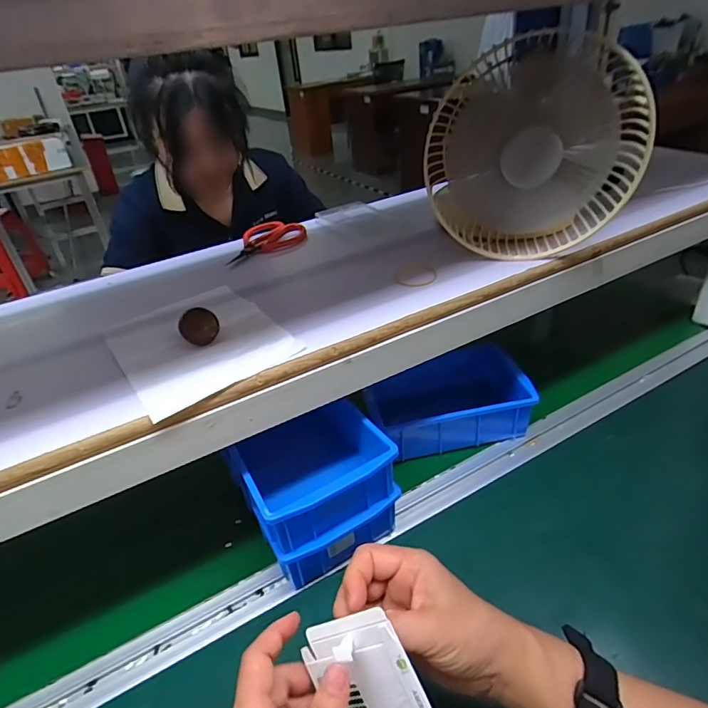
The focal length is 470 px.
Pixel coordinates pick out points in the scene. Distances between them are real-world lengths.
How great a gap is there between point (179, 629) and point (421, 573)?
26.5 centimetres

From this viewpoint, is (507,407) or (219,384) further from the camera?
(507,407)

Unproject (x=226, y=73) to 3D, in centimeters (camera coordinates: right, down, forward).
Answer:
(-20.9, -46.1, 77.9)

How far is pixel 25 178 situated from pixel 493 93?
243.8 centimetres

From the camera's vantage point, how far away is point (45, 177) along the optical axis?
2.23 metres

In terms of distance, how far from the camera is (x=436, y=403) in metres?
0.67

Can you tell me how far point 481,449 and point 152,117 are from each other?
740 mm

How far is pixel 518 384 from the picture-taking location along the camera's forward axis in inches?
23.75

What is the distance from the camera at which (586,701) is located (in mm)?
293

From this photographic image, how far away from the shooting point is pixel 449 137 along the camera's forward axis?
1.543ft

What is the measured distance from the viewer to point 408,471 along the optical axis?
1.905ft

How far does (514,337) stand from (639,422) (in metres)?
0.38

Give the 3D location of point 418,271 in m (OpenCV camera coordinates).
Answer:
(0.067, -0.085, 0.489)

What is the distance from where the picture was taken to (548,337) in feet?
3.50

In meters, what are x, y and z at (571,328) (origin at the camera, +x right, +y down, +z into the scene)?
(0.455, -0.053, 0.992)

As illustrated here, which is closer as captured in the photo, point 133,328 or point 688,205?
point 133,328

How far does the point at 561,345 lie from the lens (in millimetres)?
1034

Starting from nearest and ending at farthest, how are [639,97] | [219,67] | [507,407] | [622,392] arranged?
[639,97] < [507,407] < [622,392] < [219,67]

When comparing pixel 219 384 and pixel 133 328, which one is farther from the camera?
pixel 133 328

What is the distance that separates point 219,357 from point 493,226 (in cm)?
32.4

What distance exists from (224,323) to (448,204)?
0.864ft

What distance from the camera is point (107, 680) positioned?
0.41 meters

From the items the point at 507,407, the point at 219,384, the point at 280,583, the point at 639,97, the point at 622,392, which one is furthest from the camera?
the point at 622,392
